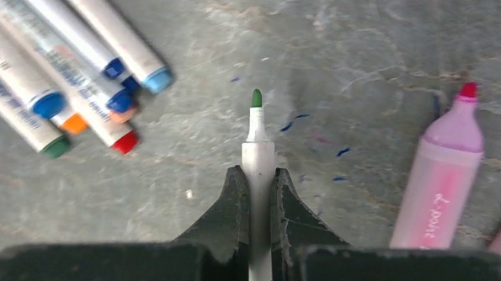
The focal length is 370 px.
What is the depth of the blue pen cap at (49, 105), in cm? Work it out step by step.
Actual size ≈ 1.4 cm
Opposite edges: (36, 113), (63, 98)
Apparent size = √((63 − 36)² + (113 − 98)²) = 31 px
Distance = focal length × actual size ÷ apparent size = 370 × 1.4 ÷ 31 = 16.7 cm
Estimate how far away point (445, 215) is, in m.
0.150
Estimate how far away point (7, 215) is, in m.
0.231
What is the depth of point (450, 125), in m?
0.143
